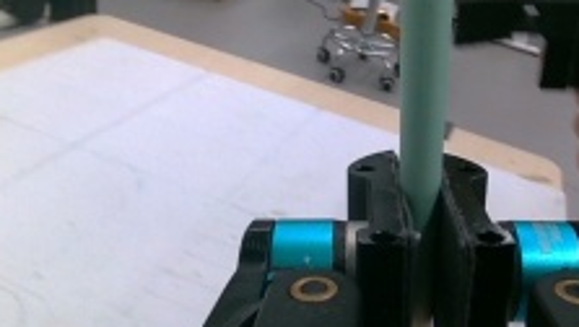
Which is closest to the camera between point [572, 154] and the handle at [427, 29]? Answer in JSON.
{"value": "handle at [427, 29]"}
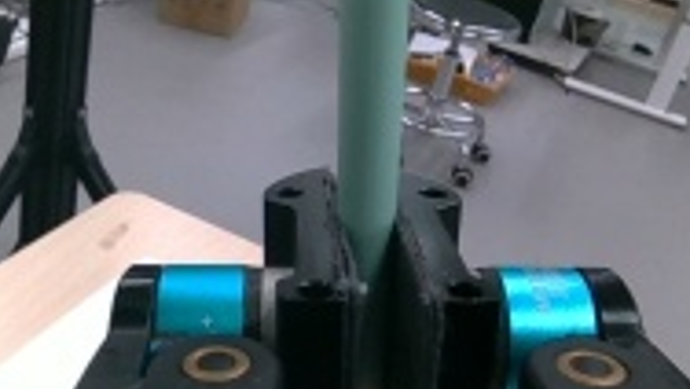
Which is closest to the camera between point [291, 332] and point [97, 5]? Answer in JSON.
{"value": "point [291, 332]"}
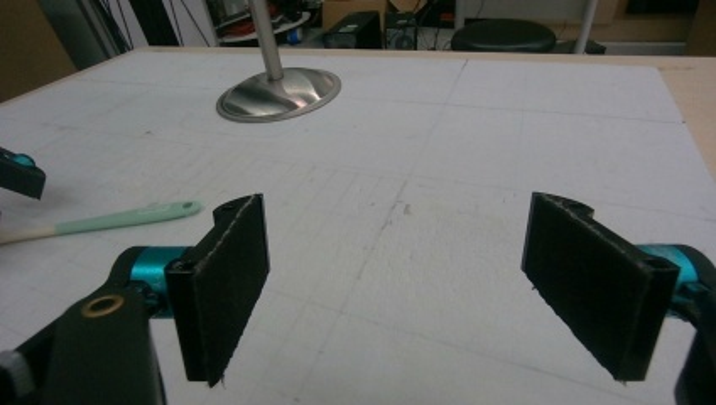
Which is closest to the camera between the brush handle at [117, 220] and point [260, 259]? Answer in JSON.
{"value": "point [260, 259]"}
